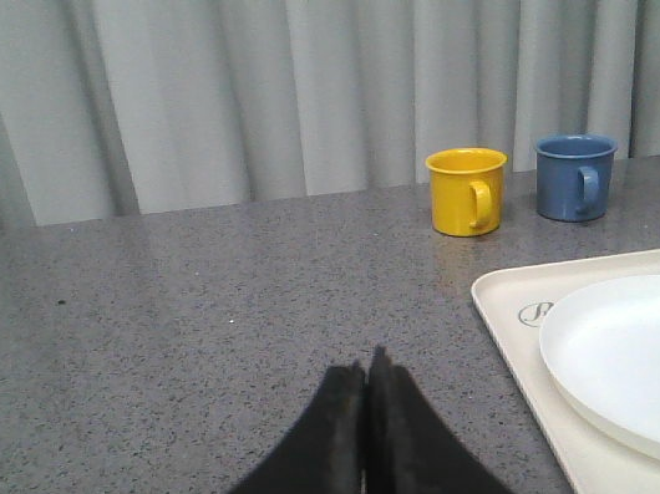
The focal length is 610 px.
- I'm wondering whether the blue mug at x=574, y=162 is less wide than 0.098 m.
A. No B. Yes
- B. Yes
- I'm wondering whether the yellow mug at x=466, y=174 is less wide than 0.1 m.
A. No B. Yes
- B. Yes
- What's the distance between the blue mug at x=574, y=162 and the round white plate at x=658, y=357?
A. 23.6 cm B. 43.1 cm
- A. 23.6 cm
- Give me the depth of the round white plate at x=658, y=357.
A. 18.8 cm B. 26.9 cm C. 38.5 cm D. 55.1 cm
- C. 38.5 cm
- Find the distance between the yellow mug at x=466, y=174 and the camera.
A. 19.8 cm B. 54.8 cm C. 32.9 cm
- B. 54.8 cm
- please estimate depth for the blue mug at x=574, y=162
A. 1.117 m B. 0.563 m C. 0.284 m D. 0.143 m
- B. 0.563 m
